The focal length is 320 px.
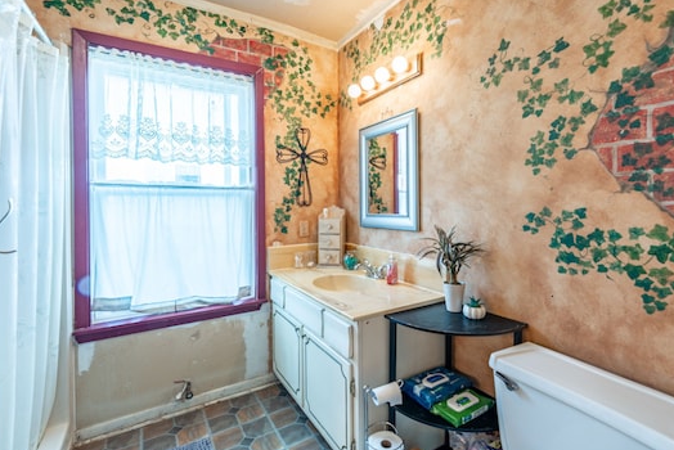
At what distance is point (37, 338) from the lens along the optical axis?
1504 millimetres

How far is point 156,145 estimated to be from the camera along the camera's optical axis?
6.39ft

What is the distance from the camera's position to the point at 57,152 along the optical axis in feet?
5.40

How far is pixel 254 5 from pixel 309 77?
558mm

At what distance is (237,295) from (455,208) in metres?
1.54

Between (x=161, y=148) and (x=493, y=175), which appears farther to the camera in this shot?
(x=161, y=148)

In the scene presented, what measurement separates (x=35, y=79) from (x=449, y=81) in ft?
6.15

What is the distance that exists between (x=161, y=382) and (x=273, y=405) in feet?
2.22

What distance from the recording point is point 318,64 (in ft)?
7.87

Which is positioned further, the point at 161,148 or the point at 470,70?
the point at 161,148

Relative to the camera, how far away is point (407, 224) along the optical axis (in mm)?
1837

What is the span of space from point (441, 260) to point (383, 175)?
2.38 feet

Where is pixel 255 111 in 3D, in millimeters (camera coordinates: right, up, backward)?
(-548, 783, -2203)

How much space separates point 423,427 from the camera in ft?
5.07

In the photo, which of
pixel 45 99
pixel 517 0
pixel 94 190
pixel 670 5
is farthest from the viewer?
pixel 94 190

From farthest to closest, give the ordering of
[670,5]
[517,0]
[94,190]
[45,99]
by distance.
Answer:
1. [94,190]
2. [45,99]
3. [517,0]
4. [670,5]

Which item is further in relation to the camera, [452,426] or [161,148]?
[161,148]

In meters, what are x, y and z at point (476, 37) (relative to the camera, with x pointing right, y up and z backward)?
(0.65, 0.87, -1.41)

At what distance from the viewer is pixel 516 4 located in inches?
48.9

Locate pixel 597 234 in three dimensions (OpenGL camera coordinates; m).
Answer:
(0.89, -0.03, -1.04)

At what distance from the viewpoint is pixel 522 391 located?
41.1 inches

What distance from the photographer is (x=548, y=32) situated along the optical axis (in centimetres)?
114

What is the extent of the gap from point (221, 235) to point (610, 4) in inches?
86.4
